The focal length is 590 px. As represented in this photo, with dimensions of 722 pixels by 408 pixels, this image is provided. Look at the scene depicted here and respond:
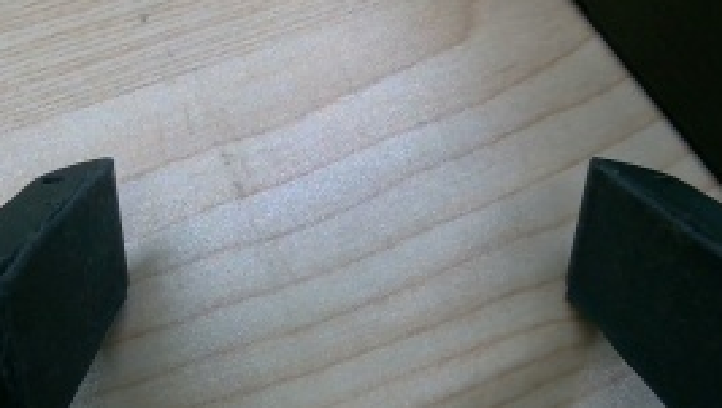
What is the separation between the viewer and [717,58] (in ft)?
0.348

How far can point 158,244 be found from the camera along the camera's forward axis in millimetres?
101

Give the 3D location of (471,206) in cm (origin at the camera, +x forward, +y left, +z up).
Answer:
(11.0, -2.0, -0.1)

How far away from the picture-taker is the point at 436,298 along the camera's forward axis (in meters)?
0.102

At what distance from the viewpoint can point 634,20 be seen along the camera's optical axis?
0.390 ft

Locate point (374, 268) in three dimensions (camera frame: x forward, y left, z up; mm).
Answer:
(103, -2, -11)

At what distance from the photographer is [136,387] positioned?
9.1cm

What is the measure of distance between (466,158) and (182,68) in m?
0.059

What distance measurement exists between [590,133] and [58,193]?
96 mm

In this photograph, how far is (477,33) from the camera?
0.416 feet

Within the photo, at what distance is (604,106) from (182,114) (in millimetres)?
84

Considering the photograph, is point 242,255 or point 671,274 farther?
point 242,255

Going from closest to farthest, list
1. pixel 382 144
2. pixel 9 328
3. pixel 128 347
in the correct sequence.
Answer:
pixel 9 328 → pixel 128 347 → pixel 382 144

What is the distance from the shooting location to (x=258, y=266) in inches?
3.99

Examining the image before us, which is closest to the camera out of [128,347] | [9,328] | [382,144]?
[9,328]

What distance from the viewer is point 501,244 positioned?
0.350ft

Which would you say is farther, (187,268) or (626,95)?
(626,95)

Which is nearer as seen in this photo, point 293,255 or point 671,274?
point 671,274

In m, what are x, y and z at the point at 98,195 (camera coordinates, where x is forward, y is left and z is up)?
(0.078, 0.036, 0.001)

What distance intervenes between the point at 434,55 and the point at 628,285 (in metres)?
0.062

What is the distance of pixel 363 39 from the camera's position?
12.4 cm

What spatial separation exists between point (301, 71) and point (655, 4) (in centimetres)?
6.7

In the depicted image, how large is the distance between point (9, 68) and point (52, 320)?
0.072 m
